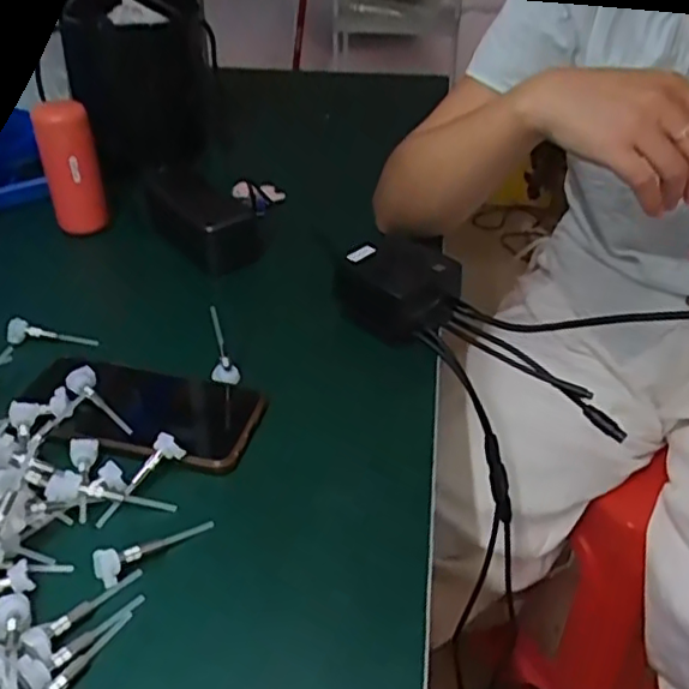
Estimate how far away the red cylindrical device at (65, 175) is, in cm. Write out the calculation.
Opposite edges: (54, 100), (88, 235)
Real span ~ 13.2 cm
Span in pixels = sqrt((88 - 54)**2 + (235 - 100)**2) = 139 px
Focal length ~ 720 px
Distance = focal length * real span / span in pixels = 720 * 13.2 / 139 = 68.4 cm
